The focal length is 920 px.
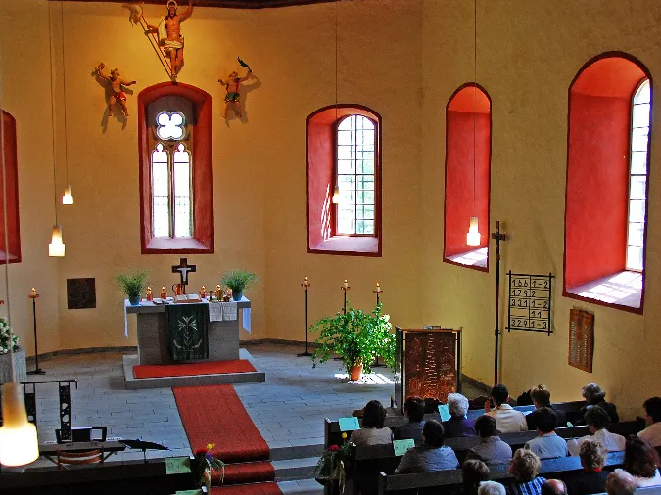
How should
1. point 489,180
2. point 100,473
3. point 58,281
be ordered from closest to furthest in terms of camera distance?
point 100,473 → point 489,180 → point 58,281

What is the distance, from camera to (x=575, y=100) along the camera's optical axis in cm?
1144

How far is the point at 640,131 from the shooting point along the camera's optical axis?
11.5m

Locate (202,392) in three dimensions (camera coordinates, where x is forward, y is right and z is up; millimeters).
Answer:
(13666, -1907, -2162)

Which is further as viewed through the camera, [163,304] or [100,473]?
[163,304]

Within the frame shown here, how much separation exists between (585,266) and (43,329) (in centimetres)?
946

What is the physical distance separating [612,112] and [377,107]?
518cm

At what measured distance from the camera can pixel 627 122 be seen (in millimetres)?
11625

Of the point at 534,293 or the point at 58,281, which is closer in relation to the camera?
the point at 534,293

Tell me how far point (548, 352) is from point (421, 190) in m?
4.63

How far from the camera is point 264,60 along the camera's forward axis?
16.7 metres

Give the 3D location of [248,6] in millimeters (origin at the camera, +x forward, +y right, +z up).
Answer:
(16584, -1464, 4295)

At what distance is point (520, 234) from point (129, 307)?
6.15 m

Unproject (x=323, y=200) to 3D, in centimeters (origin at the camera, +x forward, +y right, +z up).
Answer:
(1693, -13, 87)

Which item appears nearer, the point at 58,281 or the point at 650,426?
the point at 650,426

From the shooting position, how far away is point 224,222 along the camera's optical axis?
17.0 m

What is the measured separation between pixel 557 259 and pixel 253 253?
6872 millimetres

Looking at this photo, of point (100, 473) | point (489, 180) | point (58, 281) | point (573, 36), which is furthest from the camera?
point (58, 281)

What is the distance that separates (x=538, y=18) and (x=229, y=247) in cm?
737

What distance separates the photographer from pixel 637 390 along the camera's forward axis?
33.5 ft

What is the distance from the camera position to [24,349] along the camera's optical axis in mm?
15656

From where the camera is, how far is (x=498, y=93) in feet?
43.2

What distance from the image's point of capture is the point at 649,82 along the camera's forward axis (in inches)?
405
